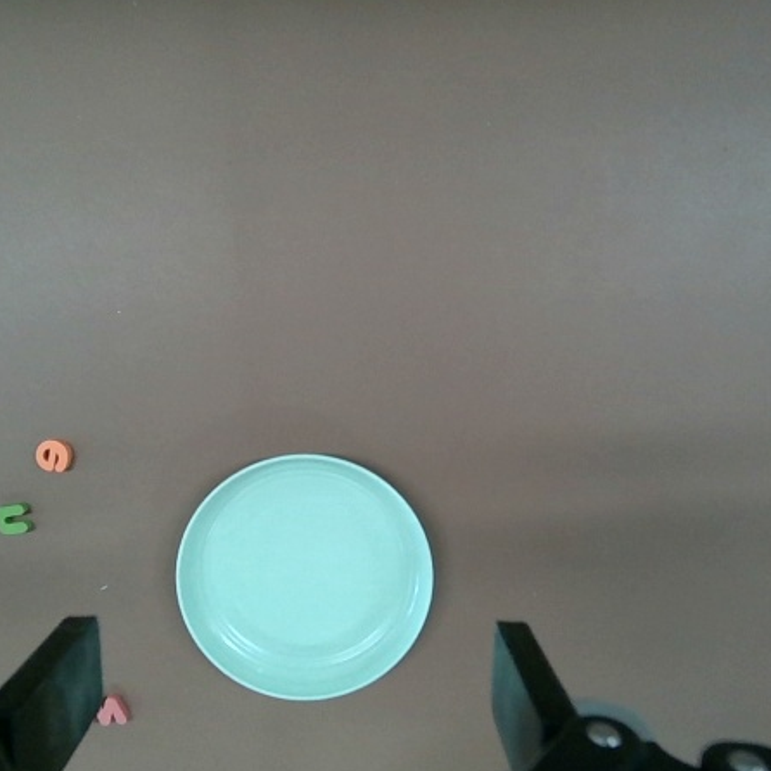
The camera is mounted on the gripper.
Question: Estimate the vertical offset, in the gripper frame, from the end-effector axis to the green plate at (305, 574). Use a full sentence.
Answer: The up/down move of the end effector in its own frame that lines it up with the green plate at (305, 574) is 12.7 centimeters down.

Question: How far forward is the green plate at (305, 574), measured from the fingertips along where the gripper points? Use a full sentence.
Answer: The approach depth from the fingertips to the green plate at (305, 574) is about 35.7 centimeters.

